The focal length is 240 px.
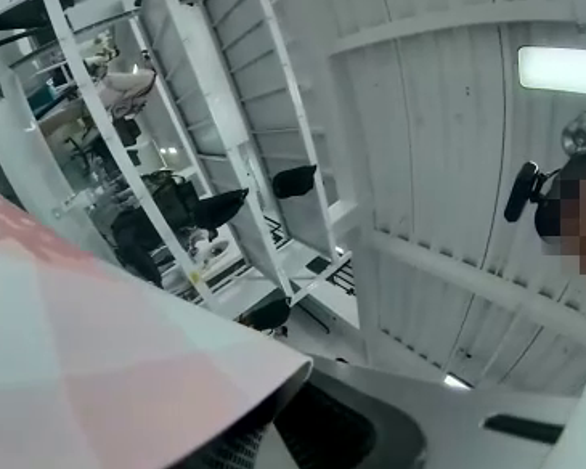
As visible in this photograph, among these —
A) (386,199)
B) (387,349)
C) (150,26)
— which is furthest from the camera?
(387,349)

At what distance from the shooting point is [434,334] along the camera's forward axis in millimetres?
2686

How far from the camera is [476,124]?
138.2 centimetres

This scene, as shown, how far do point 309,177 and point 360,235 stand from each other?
146.9 cm

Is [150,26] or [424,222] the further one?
[424,222]

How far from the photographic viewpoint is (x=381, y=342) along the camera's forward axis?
3226mm

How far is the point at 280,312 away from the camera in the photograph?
1.445 metres

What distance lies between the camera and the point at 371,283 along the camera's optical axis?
2.875 m

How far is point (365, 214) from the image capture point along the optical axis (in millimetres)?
2524

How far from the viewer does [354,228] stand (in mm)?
2496

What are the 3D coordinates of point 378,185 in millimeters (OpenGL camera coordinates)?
(861, 487, -2383)

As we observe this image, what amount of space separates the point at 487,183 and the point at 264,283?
5.960ft

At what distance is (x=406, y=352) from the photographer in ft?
9.956

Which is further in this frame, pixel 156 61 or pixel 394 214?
pixel 394 214

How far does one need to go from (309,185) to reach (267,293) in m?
0.985

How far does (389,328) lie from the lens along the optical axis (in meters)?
3.310

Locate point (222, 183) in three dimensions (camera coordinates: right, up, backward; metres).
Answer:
(-0.431, 0.313, -1.425)

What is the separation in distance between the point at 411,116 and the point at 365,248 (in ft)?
4.556

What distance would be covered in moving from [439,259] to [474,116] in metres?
1.286

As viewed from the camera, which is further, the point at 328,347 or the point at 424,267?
the point at 328,347

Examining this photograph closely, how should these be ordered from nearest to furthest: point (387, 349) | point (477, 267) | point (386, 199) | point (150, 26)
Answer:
point (150, 26) → point (477, 267) → point (386, 199) → point (387, 349)

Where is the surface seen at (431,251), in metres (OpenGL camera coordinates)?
(1.343, -0.167, -2.236)

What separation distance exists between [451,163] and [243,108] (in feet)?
5.253
